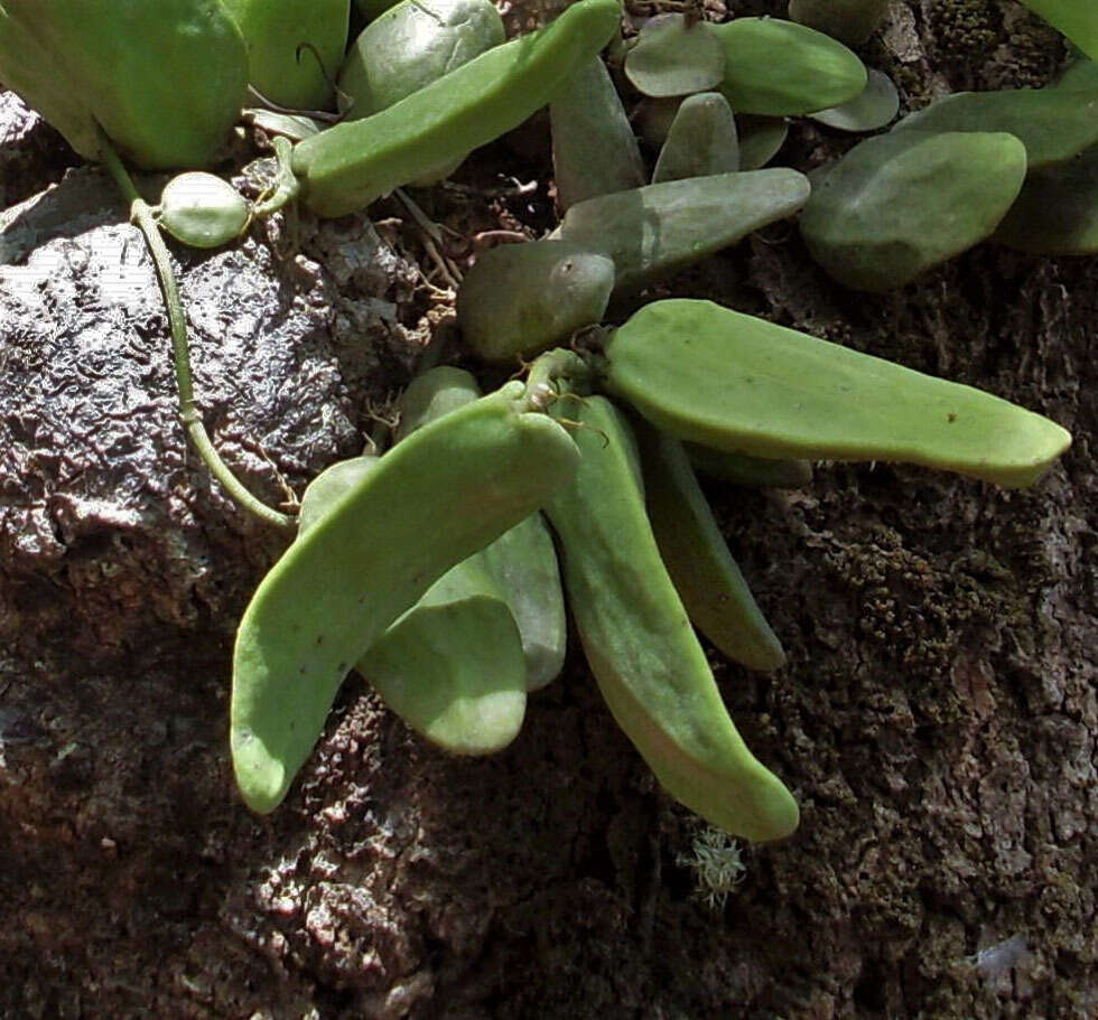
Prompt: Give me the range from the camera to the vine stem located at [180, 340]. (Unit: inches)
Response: 10.0 in

